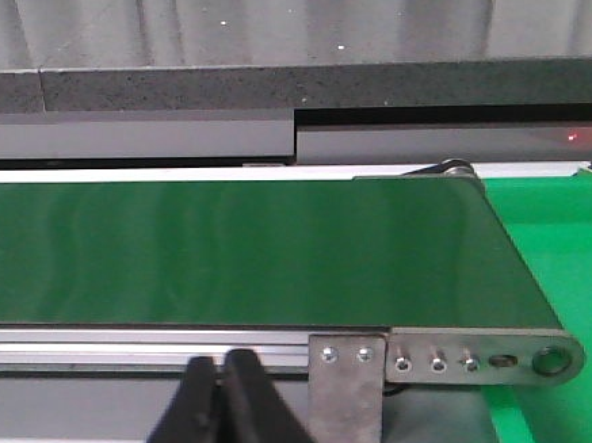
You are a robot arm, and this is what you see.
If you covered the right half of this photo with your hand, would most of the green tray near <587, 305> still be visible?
no
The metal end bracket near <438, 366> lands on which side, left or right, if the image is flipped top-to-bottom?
right
